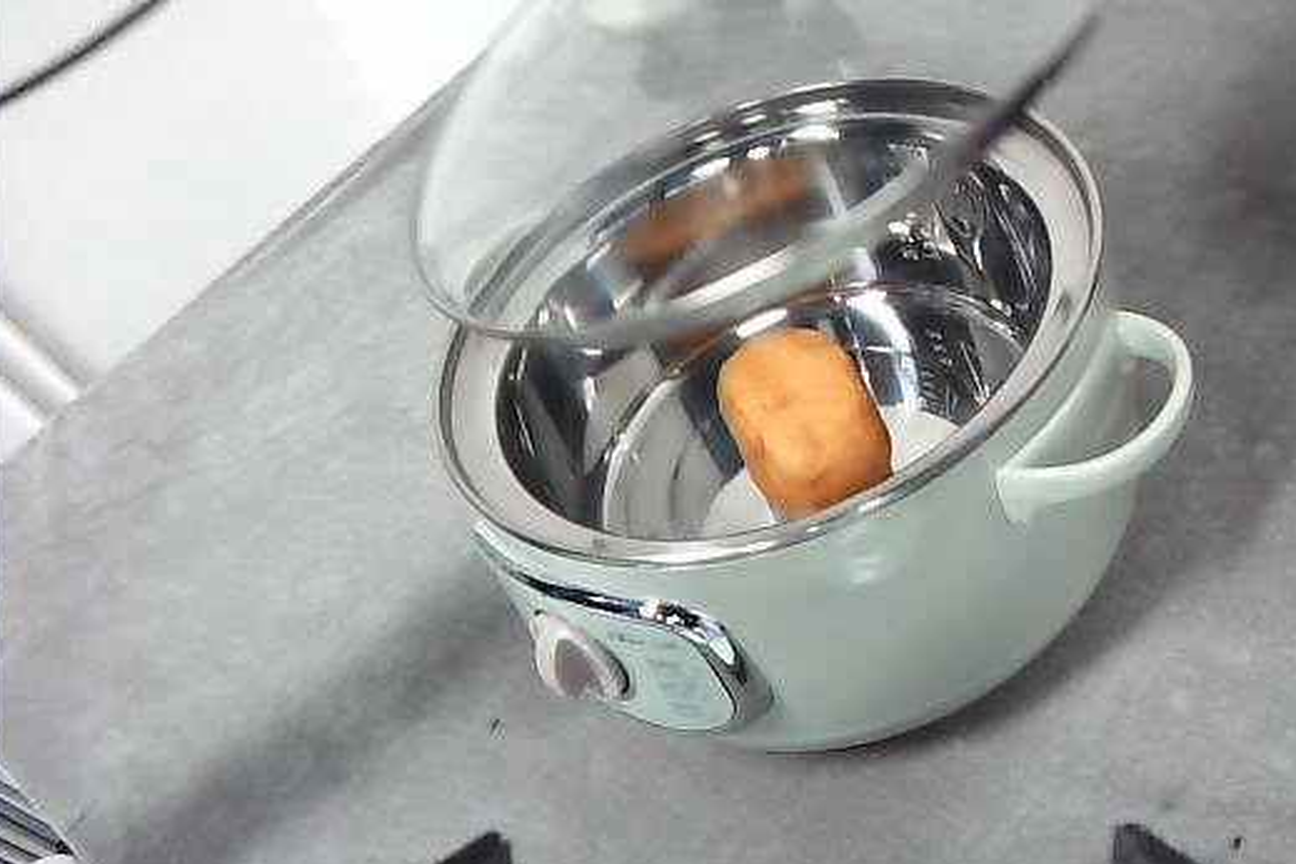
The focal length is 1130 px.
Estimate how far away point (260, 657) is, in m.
0.55
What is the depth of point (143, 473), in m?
0.68
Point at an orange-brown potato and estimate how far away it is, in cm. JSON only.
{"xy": [800, 413], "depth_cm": 40.0}
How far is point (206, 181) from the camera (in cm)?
135.0
